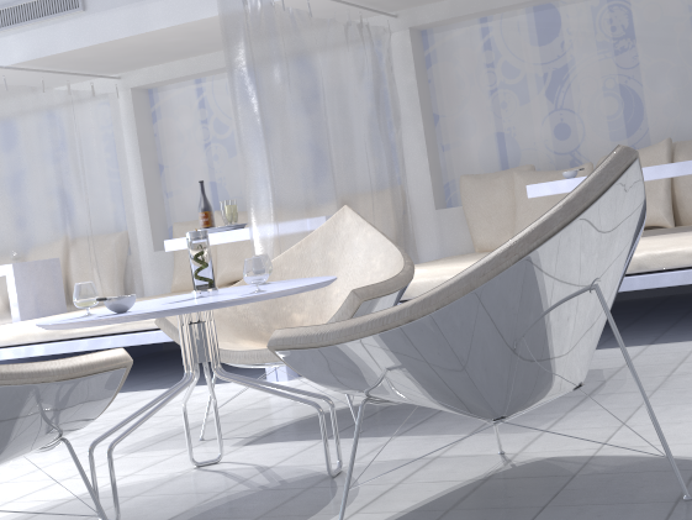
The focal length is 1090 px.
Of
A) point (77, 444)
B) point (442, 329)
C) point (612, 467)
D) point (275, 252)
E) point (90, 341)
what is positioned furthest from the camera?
point (90, 341)

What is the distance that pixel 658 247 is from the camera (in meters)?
4.46

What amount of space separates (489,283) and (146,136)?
20.4 feet

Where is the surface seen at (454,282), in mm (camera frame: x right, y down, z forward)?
(215, 44, 2159)

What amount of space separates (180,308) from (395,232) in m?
3.87

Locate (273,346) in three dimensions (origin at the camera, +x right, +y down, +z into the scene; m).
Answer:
(-0.16, 0.19, 2.42)

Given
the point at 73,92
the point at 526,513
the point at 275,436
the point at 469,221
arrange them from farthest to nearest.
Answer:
the point at 73,92 > the point at 469,221 > the point at 275,436 > the point at 526,513

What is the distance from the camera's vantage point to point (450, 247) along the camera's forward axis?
695 cm

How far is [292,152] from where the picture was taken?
5.58m

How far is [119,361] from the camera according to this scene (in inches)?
101

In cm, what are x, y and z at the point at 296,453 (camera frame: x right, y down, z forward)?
(-15, 60, 345)

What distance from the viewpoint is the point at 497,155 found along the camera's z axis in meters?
6.96

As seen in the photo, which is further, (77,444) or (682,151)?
(682,151)

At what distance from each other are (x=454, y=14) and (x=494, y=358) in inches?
192

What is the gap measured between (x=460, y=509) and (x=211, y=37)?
5112 mm

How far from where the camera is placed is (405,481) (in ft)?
9.36

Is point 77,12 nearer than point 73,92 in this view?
Yes

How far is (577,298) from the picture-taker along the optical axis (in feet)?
7.62

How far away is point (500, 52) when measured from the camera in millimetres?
6883

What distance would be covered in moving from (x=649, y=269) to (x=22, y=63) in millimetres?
4475

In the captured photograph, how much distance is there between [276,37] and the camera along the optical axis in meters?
5.52

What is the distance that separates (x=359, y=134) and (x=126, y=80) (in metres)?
2.45

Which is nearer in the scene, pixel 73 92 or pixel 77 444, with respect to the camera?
pixel 77 444
